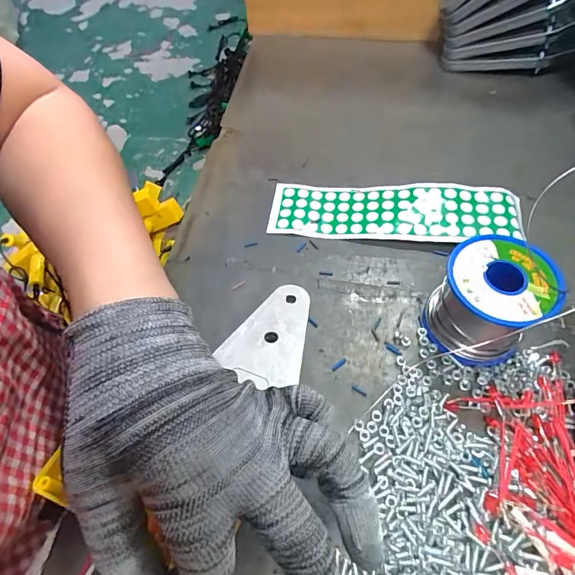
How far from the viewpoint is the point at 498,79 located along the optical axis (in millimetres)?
477

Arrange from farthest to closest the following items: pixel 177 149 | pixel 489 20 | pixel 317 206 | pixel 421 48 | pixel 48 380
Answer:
pixel 177 149, pixel 421 48, pixel 489 20, pixel 317 206, pixel 48 380

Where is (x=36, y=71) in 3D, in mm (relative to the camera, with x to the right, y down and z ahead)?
(-177, -152, 275)

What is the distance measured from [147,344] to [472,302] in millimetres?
186

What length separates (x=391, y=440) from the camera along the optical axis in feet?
0.838

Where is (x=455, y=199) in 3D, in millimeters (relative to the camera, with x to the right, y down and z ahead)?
(147, -77, 352)

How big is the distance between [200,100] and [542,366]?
1905 mm

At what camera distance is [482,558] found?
0.730 feet

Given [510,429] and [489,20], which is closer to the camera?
[510,429]

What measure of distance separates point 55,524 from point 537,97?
62.2cm

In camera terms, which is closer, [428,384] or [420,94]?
[428,384]

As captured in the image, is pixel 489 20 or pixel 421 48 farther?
pixel 421 48

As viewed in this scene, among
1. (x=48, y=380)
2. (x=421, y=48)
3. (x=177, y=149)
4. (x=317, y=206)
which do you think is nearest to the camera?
(x=48, y=380)

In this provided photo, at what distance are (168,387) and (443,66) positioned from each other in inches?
20.31

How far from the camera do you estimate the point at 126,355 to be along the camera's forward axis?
16.8cm

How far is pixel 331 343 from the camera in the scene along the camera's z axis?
295mm

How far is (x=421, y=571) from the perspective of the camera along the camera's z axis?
0.217 metres

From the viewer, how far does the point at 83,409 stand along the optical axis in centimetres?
16.0

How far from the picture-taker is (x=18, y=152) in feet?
0.828

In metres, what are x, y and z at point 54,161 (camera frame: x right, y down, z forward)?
(-0.147, -0.079, 0.247)

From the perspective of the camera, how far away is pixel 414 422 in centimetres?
25.9

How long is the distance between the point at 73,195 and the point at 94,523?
16.8cm

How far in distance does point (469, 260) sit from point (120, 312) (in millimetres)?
207
